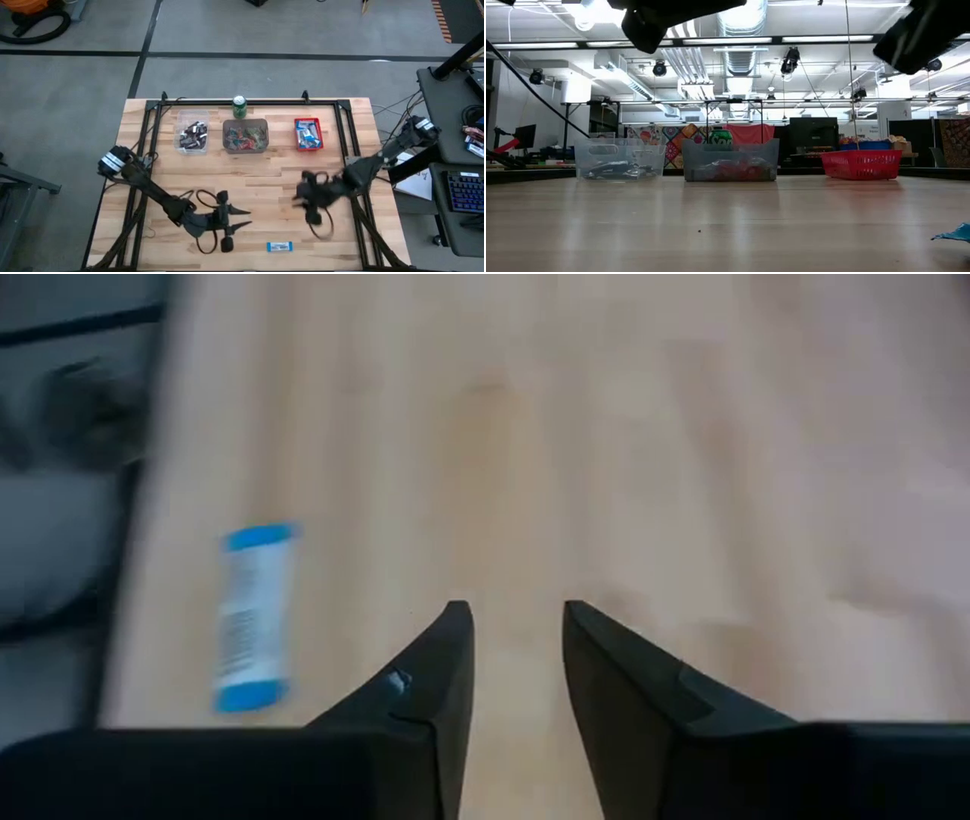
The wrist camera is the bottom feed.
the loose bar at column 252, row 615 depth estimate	25 cm
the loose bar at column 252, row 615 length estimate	10 cm
